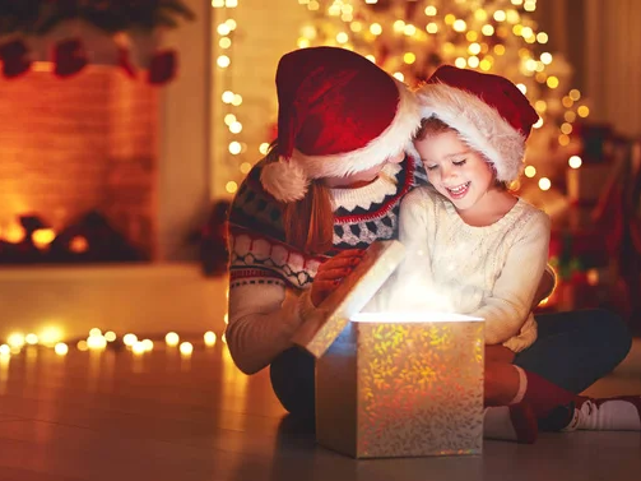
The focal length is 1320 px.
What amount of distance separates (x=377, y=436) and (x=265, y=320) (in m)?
0.32

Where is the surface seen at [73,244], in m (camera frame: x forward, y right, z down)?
(5.08, -0.95, 0.01)

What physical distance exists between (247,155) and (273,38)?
0.49m

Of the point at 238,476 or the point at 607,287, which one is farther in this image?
the point at 607,287

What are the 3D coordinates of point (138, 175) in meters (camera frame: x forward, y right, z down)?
(5.47, -0.75, -0.27)

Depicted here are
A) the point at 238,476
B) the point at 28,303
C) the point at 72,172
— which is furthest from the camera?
the point at 72,172

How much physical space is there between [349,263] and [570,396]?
1.76ft

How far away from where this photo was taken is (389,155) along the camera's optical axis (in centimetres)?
236

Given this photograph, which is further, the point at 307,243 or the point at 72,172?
the point at 72,172

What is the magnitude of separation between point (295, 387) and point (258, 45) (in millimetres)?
3081

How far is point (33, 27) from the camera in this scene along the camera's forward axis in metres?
4.87

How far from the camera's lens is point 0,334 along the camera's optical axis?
463 centimetres

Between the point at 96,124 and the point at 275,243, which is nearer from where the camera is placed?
the point at 275,243

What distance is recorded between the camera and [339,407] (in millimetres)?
2233

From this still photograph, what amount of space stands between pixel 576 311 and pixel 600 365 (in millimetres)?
122

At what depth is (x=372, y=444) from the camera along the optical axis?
2174 mm

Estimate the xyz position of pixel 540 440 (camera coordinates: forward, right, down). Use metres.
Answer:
(2.42, 0.40, 0.36)

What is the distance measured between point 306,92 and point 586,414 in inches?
32.2

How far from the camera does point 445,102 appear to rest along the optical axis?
2334 mm

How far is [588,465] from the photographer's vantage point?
7.17 feet

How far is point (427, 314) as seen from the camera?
2.33m

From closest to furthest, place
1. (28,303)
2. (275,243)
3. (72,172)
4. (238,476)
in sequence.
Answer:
(238,476) → (275,243) → (28,303) → (72,172)

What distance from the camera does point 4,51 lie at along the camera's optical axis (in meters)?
4.78
